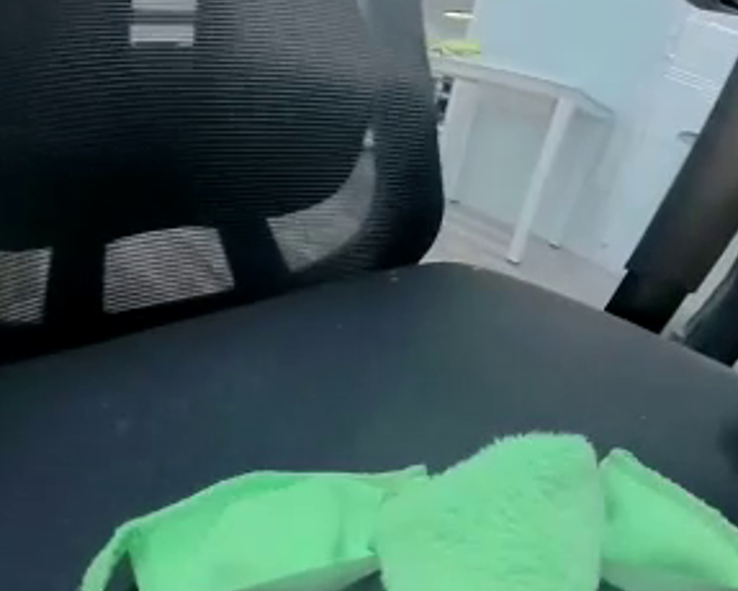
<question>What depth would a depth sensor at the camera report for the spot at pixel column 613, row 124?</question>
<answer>171.1 cm</answer>
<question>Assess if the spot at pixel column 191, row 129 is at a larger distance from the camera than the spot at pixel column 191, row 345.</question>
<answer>Yes</answer>
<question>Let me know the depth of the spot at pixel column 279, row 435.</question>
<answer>16.5 cm</answer>
